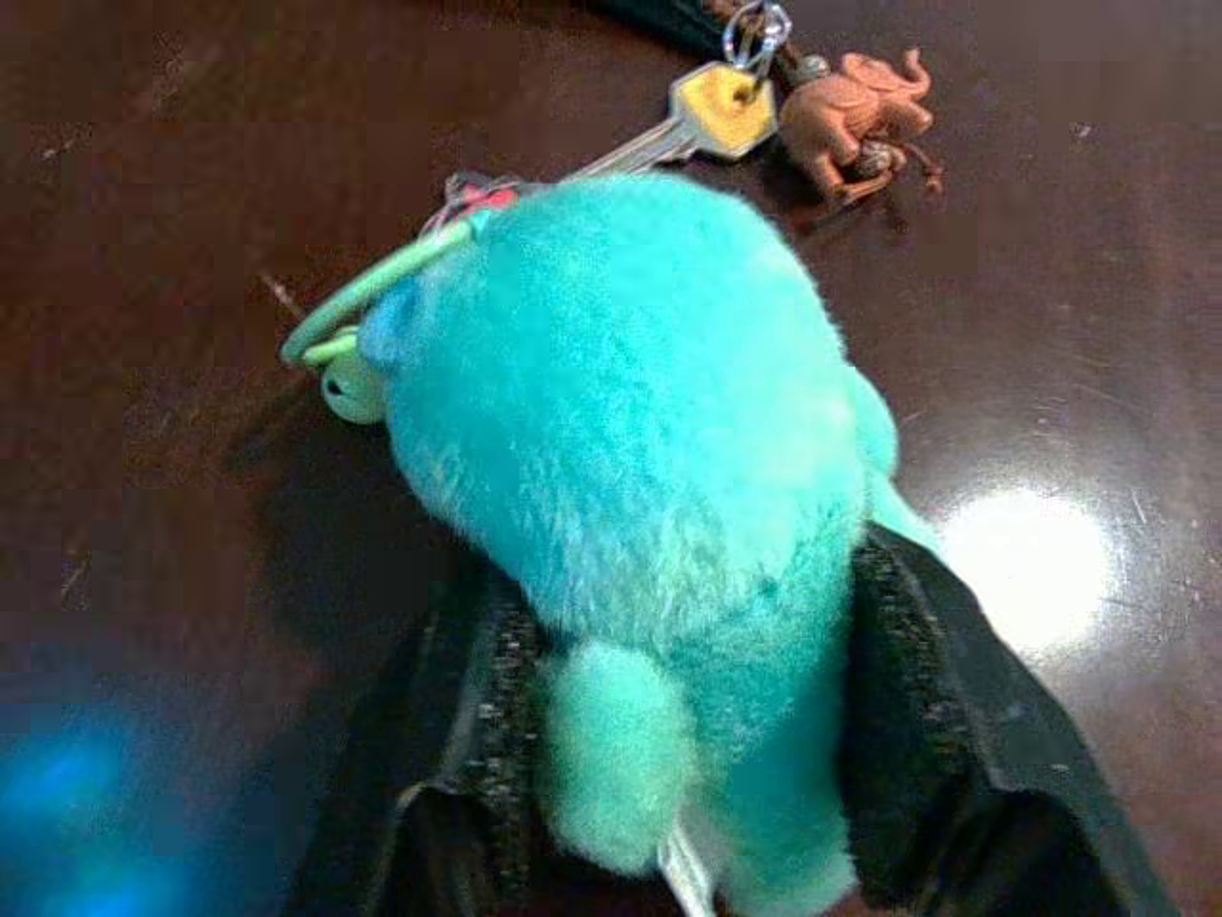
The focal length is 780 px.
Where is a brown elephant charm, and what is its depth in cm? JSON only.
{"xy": [854, 119], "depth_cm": 15.2}
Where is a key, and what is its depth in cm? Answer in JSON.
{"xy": [715, 119], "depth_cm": 16.2}
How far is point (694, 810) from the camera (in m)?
0.089
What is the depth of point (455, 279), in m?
0.092
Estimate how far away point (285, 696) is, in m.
0.117
